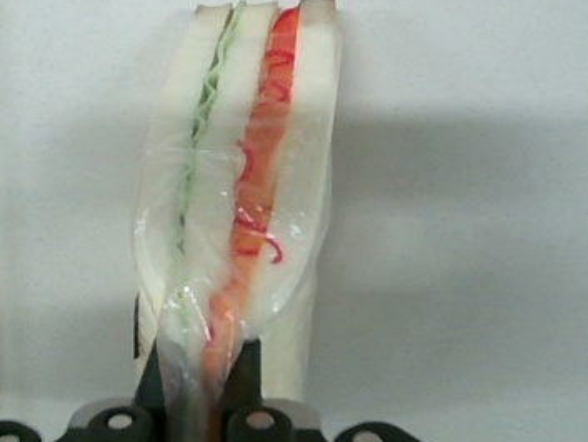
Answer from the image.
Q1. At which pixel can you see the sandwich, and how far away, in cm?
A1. 244,174, 16.3cm

